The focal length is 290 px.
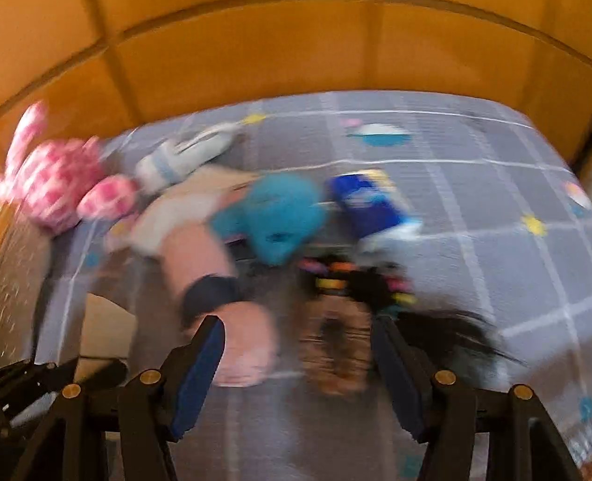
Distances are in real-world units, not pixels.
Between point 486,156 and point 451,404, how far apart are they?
35.0 cm

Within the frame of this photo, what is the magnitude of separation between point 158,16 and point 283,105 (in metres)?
0.235

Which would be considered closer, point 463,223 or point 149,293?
point 149,293

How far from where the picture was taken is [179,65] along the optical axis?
0.349 m

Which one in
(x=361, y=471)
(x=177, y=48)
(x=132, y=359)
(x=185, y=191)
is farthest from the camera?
(x=177, y=48)

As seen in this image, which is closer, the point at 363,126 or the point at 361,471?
the point at 361,471

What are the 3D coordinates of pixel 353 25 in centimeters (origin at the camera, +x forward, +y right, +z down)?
(33.1, 8.4, -31.6)

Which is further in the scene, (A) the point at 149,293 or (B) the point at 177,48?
(B) the point at 177,48

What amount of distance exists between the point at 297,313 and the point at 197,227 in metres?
0.102

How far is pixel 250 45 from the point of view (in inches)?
13.60

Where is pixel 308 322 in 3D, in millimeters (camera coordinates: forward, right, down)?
(194, 9, 57)

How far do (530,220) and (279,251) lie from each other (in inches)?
10.91

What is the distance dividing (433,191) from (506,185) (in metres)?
0.110

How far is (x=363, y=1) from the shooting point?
0.297 meters

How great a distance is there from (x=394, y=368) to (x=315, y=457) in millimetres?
122

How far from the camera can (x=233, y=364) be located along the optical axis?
166mm

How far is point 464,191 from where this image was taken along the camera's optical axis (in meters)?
0.269

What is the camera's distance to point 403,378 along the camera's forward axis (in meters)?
0.076

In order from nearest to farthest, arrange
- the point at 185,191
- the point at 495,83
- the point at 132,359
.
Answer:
the point at 132,359 < the point at 185,191 < the point at 495,83

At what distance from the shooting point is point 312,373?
173mm

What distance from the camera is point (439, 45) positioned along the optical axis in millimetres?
350

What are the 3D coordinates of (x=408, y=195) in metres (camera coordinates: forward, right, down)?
(0.269, 0.112, -0.045)

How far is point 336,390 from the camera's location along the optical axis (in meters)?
0.162
